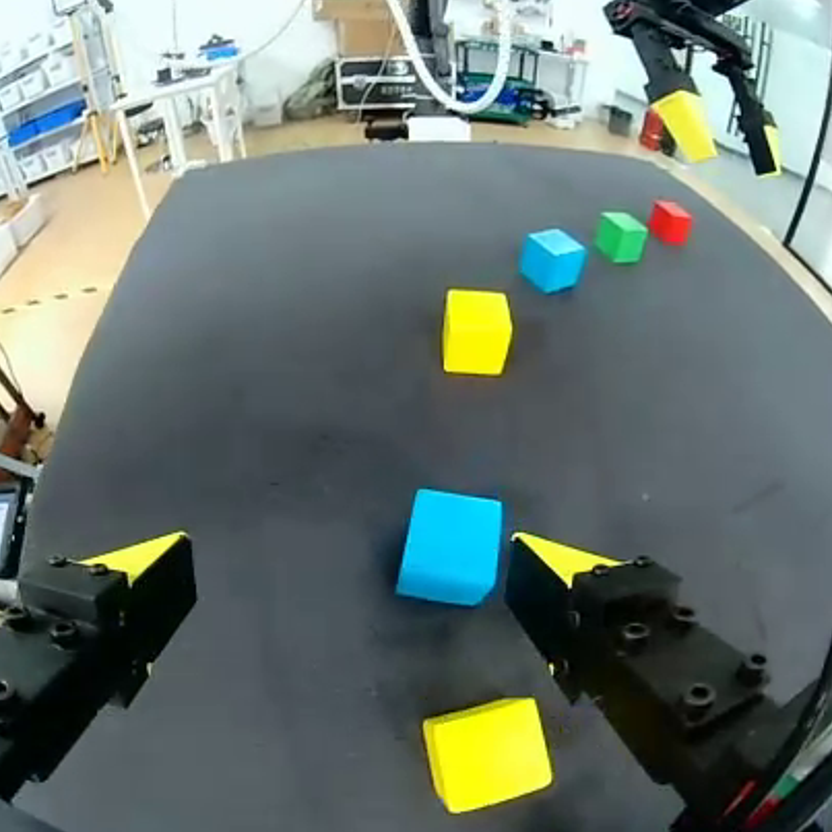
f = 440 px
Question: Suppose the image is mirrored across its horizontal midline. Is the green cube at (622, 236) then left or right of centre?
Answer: right

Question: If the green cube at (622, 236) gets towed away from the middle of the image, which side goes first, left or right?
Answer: right

